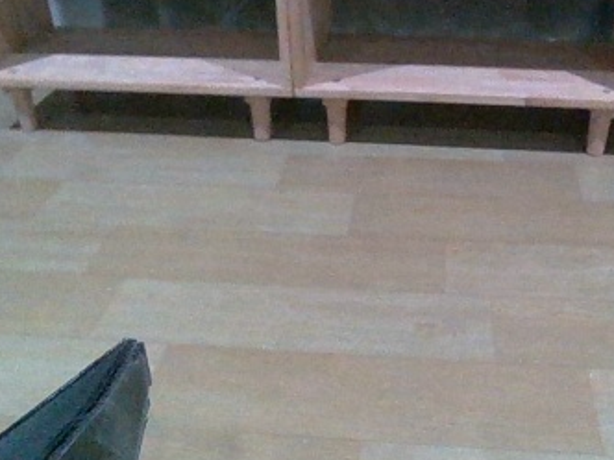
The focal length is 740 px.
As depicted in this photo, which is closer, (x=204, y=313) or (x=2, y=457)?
(x=2, y=457)

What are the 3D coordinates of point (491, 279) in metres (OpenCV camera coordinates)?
(0.242, 0.066, 0.952)

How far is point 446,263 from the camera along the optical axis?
0.986 meters

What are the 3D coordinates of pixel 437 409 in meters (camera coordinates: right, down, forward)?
(0.140, 0.192, 0.786)

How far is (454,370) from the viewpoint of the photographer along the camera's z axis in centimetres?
82.9

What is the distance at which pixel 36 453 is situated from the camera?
7.9 centimetres

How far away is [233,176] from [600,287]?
1.904 ft

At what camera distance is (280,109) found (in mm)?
1402

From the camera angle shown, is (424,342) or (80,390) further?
(424,342)

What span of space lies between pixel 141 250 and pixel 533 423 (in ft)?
1.860

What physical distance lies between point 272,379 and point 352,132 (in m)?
0.590

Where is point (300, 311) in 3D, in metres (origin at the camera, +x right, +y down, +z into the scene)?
(-0.006, 0.100, 0.923)

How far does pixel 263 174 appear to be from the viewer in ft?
3.897

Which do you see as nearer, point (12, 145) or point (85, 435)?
point (85, 435)

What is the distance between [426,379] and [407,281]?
16.8 cm

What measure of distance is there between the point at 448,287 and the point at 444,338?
94 mm

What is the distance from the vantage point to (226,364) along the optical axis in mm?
860

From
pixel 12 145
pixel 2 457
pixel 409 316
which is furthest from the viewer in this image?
pixel 12 145

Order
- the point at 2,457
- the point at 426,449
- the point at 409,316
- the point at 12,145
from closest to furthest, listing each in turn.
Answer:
the point at 2,457, the point at 426,449, the point at 409,316, the point at 12,145

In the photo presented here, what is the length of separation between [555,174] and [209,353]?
24.72 inches

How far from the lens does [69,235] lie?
3.512ft

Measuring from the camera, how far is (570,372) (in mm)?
812

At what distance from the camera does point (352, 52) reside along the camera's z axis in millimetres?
1353
